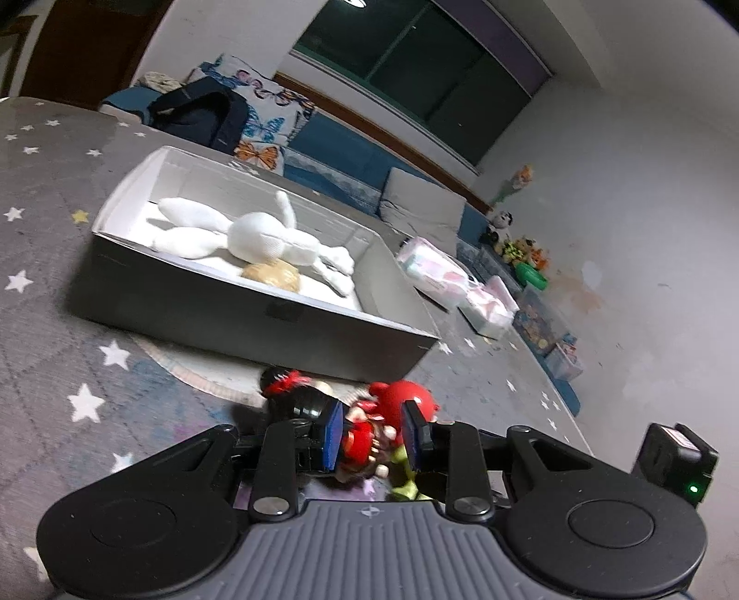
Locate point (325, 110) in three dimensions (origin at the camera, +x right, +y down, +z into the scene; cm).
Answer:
(-31.1, -142.2, 193.5)

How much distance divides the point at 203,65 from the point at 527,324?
2.351 meters

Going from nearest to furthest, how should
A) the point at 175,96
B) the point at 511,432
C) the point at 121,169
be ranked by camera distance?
the point at 511,432, the point at 121,169, the point at 175,96

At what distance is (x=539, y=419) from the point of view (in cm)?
49.2

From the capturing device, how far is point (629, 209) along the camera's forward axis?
1761mm

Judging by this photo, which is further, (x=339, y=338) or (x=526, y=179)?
(x=526, y=179)

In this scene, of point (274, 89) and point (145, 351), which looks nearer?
point (145, 351)

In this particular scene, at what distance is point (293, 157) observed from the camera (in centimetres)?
170.9

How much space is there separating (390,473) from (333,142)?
192.4 cm

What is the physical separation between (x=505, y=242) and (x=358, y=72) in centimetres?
175.6

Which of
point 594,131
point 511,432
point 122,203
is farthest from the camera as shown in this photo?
point 594,131

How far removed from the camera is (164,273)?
17.3 cm

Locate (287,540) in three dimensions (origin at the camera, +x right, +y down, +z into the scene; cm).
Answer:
(-1.5, 3.8, 5.0)

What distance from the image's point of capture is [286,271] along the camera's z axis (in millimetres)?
291

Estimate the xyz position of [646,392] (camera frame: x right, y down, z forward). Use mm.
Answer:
(1617, 394, 1531)

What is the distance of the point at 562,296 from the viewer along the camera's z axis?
2110 millimetres

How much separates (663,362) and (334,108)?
2614mm

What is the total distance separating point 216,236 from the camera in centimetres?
29.4

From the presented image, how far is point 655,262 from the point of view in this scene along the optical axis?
5.222 feet

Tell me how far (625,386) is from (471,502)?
2.216m

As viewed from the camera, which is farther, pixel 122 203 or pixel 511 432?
pixel 122 203

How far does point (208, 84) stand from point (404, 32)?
195.2 centimetres

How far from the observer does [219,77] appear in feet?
3.858
